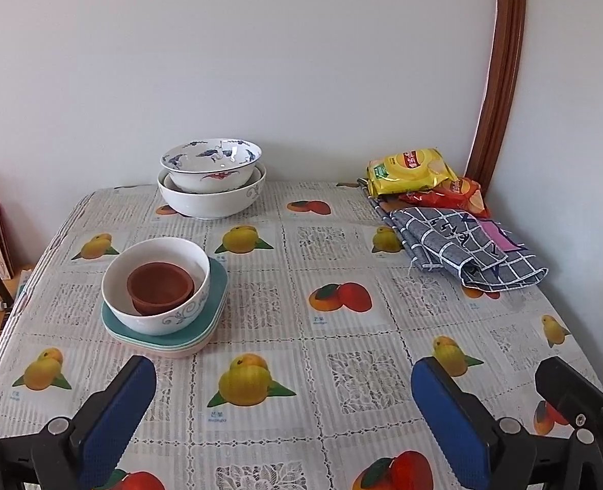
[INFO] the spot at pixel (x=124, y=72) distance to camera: 49.4cm
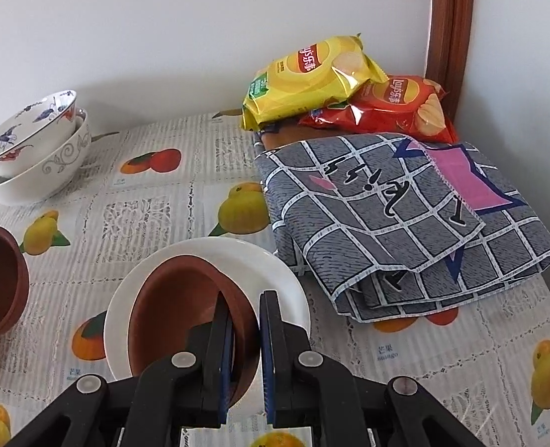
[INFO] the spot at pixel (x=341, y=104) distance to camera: 35.8cm
